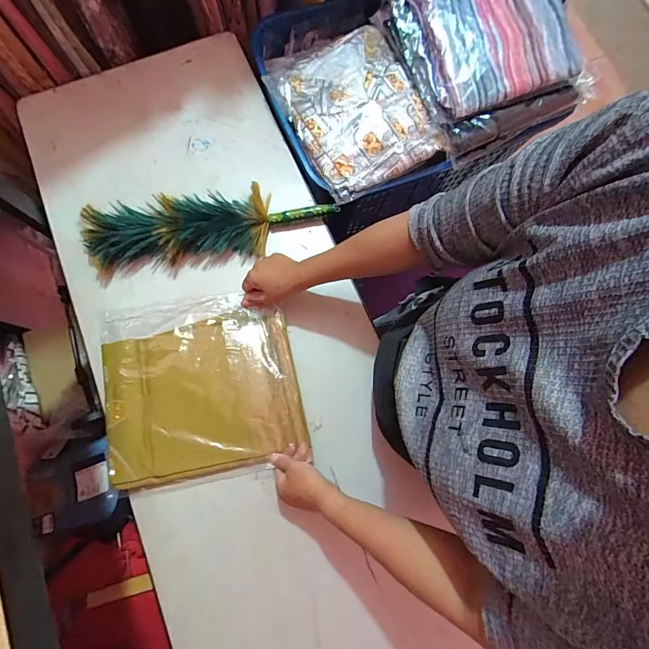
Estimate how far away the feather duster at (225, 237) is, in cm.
61.1
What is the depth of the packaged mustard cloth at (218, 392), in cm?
56.8
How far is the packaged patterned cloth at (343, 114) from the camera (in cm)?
66.8
